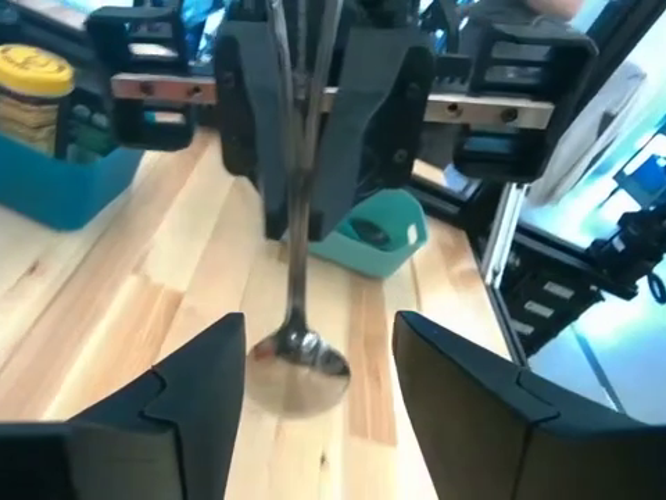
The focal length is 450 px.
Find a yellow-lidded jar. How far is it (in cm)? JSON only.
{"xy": [31, 75], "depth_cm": 28.4}
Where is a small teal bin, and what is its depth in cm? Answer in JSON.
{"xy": [389, 209], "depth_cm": 50.1}
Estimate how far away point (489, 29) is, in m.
0.153
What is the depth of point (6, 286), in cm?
29.1
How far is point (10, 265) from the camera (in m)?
0.304
